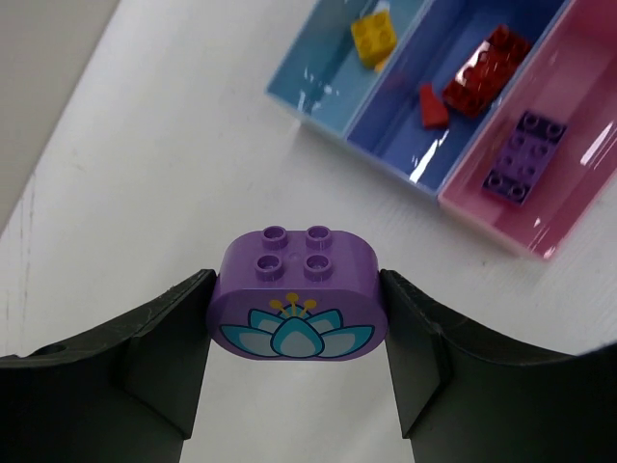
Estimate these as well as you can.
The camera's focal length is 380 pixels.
Where along the depth axis is the spot at (330, 396), counting from the camera? Answer in mm. Leave out the unit.
Answer: 327
Where along the depth axis is the spot at (273, 132), counting from the camera? Answer in mm. Leave out the unit.
Answer: 355
Checking: how far is the spot at (221, 179) from the spot at (331, 204)? Answer in mm. Leave out the unit.
Answer: 117
Tell me the distance from the viewpoint to the spot at (416, 40). Answer in mm. Leave out the unit.
Answer: 255
